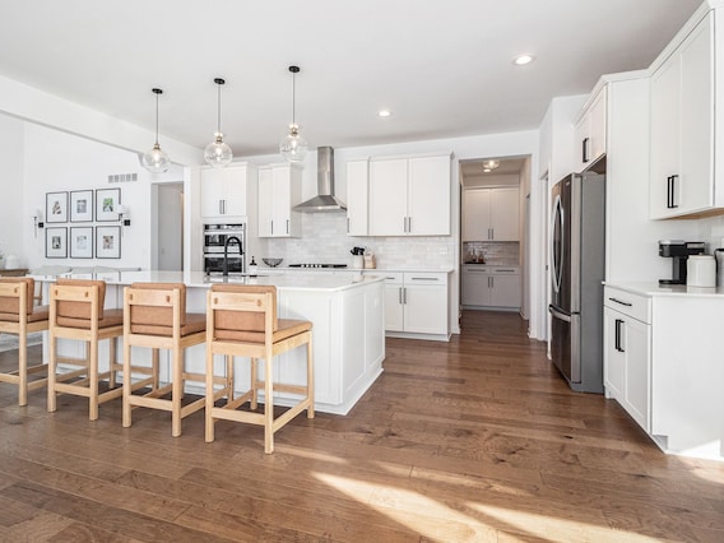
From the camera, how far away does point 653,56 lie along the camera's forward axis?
3419 mm

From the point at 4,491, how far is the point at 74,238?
22.0 feet

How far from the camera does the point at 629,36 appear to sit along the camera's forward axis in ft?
10.1

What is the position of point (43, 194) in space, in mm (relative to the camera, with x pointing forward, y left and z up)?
(7408, 5905, 1431)

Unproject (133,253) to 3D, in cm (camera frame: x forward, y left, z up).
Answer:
(694, 397, 32)

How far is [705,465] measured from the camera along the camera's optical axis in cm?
209

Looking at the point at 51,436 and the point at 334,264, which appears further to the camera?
the point at 334,264

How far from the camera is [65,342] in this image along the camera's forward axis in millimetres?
3542

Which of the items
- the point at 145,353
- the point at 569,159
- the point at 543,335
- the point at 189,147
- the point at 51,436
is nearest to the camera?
the point at 51,436

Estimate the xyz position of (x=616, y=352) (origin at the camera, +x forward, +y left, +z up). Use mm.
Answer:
(2850, -1772, -564)

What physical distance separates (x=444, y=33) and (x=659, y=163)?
179 cm

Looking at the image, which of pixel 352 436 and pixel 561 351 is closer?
pixel 352 436

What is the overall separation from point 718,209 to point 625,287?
652 mm

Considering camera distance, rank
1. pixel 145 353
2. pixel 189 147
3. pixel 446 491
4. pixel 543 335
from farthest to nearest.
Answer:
pixel 189 147 > pixel 543 335 > pixel 145 353 > pixel 446 491

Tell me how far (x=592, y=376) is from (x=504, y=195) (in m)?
5.74

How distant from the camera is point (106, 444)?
227 cm

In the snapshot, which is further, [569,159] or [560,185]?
[569,159]

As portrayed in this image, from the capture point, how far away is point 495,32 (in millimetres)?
2993

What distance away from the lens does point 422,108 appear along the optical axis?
4.55m

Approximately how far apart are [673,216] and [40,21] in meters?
4.57

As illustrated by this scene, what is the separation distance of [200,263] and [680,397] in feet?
19.3

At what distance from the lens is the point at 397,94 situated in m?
4.15

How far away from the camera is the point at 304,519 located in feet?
5.38
